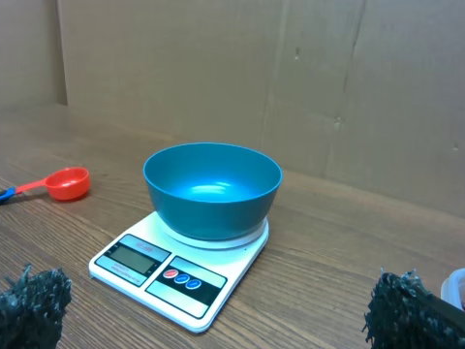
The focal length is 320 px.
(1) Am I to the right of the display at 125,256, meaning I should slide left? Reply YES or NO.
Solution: YES.
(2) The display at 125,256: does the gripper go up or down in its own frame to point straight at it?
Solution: Down.
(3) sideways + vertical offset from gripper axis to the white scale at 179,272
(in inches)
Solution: Left: 1.9 in, then down: 6.4 in.
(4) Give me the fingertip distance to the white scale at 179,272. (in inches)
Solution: 9.9 in.
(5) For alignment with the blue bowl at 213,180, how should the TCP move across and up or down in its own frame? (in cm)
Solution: Left: 1.6 cm, then down: 13.0 cm.
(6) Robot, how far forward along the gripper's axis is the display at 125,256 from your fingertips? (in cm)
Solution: 20.8 cm.
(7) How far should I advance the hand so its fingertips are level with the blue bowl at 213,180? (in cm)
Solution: 34.3 cm.
